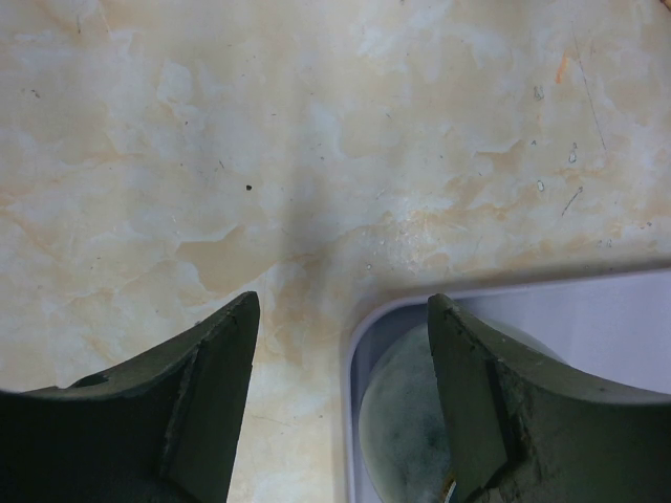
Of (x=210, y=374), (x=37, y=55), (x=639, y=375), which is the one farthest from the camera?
(x=639, y=375)

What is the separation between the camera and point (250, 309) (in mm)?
139

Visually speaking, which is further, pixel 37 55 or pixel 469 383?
pixel 37 55

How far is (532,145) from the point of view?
211 millimetres

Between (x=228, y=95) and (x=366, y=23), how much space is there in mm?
71

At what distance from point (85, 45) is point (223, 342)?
140mm

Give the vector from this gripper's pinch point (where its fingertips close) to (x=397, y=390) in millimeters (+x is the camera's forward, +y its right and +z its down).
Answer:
(14, 22, 36)

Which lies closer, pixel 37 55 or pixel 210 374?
pixel 210 374

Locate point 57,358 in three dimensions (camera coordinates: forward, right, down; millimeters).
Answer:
(179, -126, 47)

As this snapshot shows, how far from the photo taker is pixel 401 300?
0.686ft

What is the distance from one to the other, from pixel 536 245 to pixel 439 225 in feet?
0.192

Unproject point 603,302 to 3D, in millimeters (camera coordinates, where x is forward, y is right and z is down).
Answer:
(235, 152, 29)

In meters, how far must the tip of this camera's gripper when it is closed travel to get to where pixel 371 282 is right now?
0.058

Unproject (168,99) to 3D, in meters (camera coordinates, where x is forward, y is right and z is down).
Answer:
(0.173, -0.073, -0.065)

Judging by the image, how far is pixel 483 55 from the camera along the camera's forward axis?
0.651 ft

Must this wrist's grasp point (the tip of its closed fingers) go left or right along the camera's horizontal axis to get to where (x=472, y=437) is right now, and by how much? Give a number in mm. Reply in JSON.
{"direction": "right", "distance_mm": 31}

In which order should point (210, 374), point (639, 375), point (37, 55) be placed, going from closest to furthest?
point (210, 374) → point (37, 55) → point (639, 375)

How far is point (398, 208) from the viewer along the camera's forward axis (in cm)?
20.2

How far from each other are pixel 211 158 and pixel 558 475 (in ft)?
0.547

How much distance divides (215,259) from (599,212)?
0.679 feet

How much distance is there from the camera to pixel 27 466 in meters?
0.047

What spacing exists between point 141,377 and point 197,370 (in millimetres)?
15

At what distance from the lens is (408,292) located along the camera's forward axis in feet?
0.689

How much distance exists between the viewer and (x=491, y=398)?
85mm

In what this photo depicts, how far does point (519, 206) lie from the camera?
0.215m

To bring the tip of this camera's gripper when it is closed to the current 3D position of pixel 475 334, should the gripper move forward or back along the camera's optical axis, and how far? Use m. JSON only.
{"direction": "back", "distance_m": 0.047}
